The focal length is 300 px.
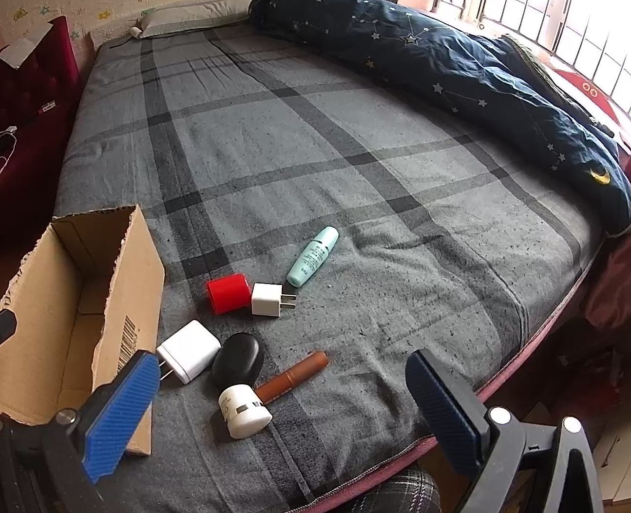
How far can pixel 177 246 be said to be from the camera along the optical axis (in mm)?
340

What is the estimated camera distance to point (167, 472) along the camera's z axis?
0.181 meters

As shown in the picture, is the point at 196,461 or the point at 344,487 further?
the point at 344,487

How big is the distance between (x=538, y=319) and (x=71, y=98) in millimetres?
1984

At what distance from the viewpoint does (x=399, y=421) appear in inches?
9.53

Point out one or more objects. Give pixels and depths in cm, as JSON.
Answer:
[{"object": "cardboard box", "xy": [95, 297], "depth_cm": 27.6}]

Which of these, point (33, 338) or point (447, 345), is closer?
point (33, 338)

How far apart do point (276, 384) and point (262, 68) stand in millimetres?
852

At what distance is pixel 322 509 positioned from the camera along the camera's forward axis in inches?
8.71

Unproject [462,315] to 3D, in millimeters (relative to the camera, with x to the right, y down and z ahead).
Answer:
(173, 67, 316)

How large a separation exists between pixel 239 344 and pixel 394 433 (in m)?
0.168

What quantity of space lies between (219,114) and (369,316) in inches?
19.86

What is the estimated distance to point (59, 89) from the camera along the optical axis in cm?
95.0

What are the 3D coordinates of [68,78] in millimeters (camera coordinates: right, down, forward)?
(-1263, -977, 957)

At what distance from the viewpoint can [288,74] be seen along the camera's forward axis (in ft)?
2.367

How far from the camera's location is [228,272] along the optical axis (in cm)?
32.5

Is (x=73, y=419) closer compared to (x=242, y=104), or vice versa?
(x=73, y=419)

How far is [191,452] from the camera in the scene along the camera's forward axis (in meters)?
0.197
